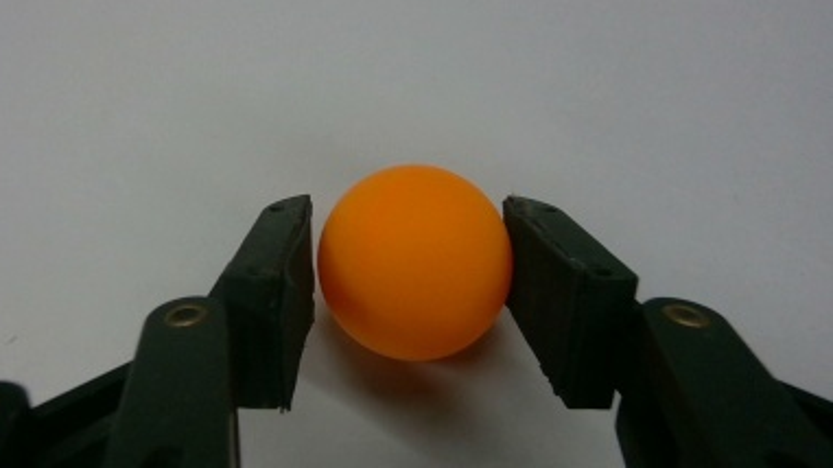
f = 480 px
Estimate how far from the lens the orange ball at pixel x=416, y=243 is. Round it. Approximately 8 cm.
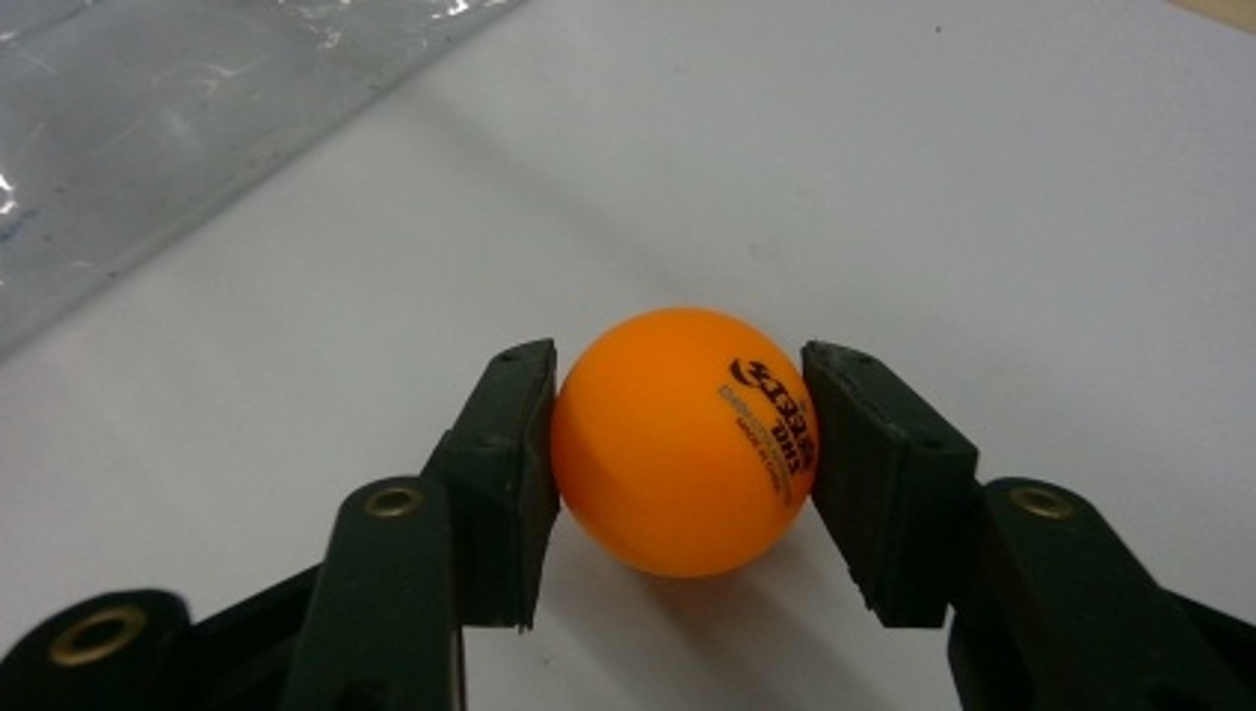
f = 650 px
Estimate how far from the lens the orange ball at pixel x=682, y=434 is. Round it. Approximately 7 cm.
